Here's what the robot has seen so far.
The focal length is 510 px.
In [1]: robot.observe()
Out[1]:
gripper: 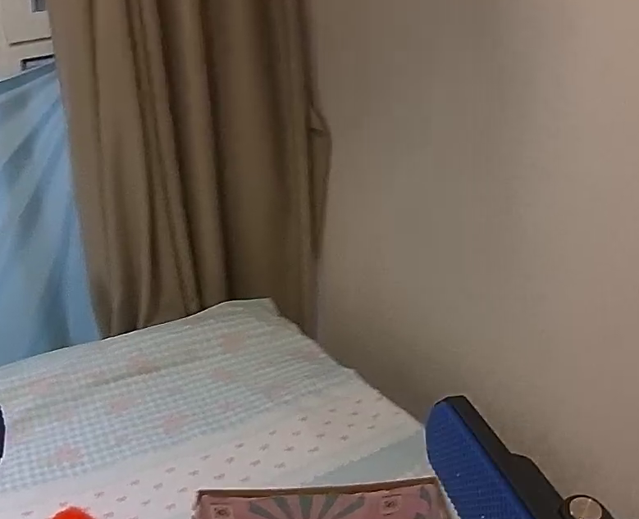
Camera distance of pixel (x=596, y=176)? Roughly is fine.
578 millimeters.
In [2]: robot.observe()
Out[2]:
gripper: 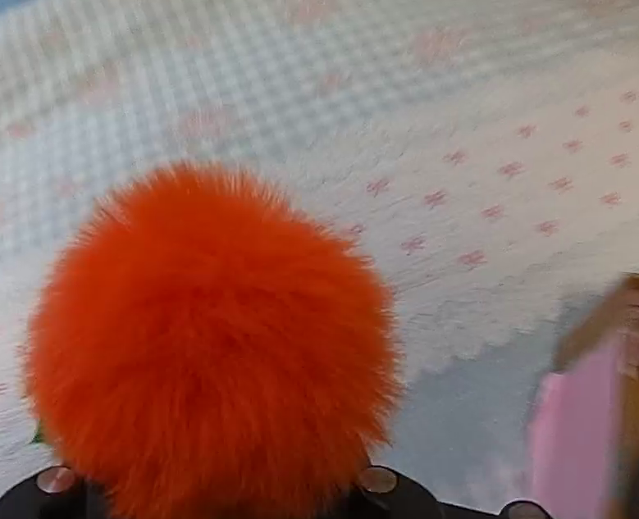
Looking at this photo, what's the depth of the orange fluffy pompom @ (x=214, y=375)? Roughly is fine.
70 millimeters.
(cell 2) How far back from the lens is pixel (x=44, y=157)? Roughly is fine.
348 millimeters.
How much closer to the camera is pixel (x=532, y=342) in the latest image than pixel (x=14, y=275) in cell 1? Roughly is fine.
768 millimeters.
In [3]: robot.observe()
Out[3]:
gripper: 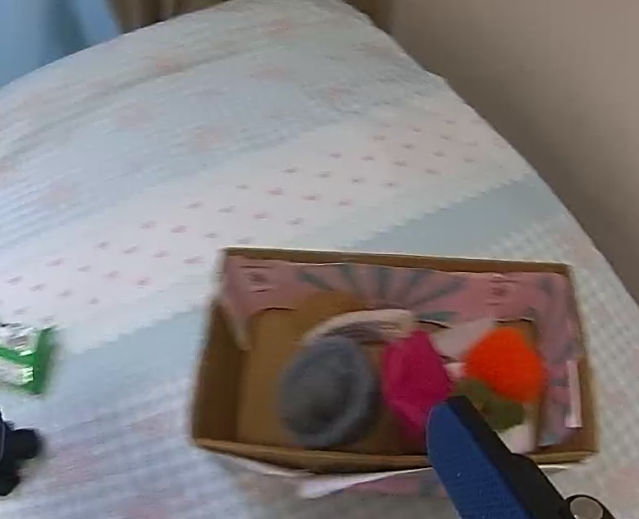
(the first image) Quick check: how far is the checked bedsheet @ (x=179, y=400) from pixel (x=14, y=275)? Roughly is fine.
559 millimeters.
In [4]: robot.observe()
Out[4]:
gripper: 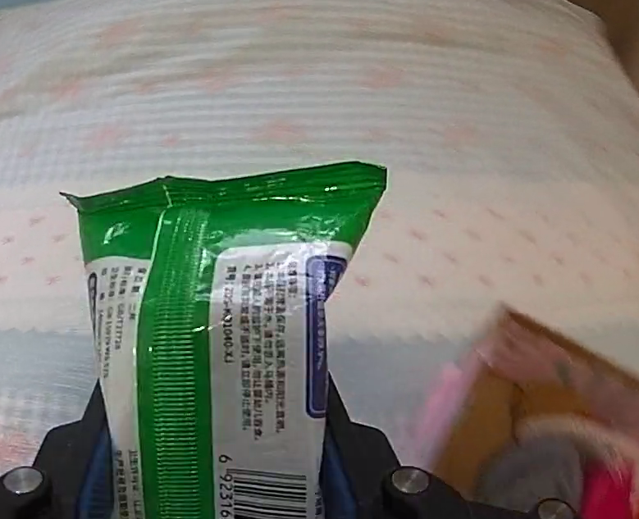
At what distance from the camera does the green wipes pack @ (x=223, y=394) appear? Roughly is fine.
94 millimeters.
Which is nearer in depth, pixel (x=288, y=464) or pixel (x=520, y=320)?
Pixel (x=288, y=464).
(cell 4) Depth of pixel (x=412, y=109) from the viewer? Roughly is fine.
523 millimeters.
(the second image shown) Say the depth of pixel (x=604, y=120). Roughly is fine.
322 millimeters.
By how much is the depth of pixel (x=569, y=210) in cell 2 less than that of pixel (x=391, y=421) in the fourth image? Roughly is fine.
81 millimeters.
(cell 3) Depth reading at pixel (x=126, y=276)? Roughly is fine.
490 millimeters.
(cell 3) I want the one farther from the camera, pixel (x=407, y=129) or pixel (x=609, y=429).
Pixel (x=407, y=129).
